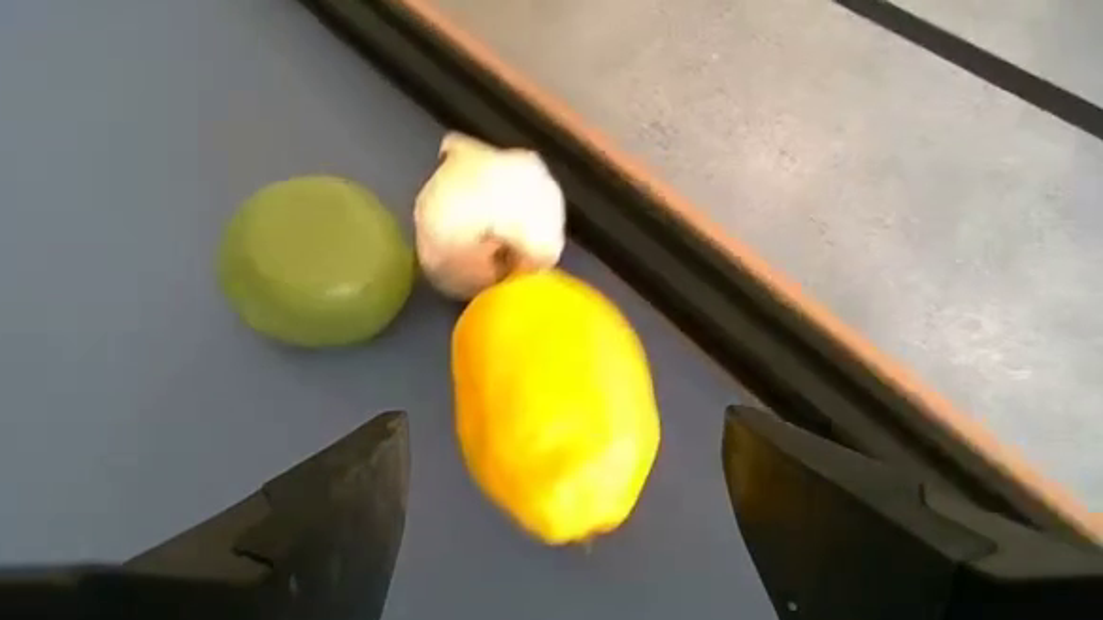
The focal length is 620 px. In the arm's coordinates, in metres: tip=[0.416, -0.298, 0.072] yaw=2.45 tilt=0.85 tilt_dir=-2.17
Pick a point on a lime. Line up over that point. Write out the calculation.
Lime: at (315, 262)
Where the gripper would land: (561, 482)
Error right in the image ≈ -0.063 m
Error up in the image ≈ 0.060 m
Image right, in the arm's axes = (cos(yaw), sin(yaw)) = (cos(2.45), sin(2.45)) = (-0.770, 0.638)
Image up, in the arm's axes = (-sin(yaw), cos(yaw)) = (-0.638, -0.770)
Move = error right * image right + error up * image up = -0.063 * (-0.770, 0.638) + 0.060 * (-0.638, -0.770) = (0.010, -0.086) m
Target = tip + move = (0.416, -0.298) + (0.010, -0.086) = (0.426, -0.384) m
Length of the move = sqrt(0.010^2 + (-0.086)^2) = 0.087 m
Lined up to begin with (within 0.02 m)? 0.087 >= 0.02, so no
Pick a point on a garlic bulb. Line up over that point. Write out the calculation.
Garlic bulb: at (489, 213)
Where the gripper would land: (561, 482)
Error right in the image ≈ -0.016 m
Error up in the image ≈ 0.071 m
Image right, in the arm's axes = (cos(yaw), sin(yaw)) = (cos(2.45), sin(2.45)) = (-0.770, 0.638)
Image up, in the arm's axes = (-sin(yaw), cos(yaw)) = (-0.638, -0.770)
Move = error right * image right + error up * image up = -0.016 * (-0.770, 0.638) + 0.071 * (-0.638, -0.770) = (-0.033, -0.065) m
Target = tip + move = (0.416, -0.298) + (-0.033, -0.065) = (0.383, -0.363) m
Length of the move = sqrt((-0.033)^2 + (-0.065)^2) = 0.073 m
Lined up to begin with (within 0.02 m)? 0.073 >= 0.02, so no
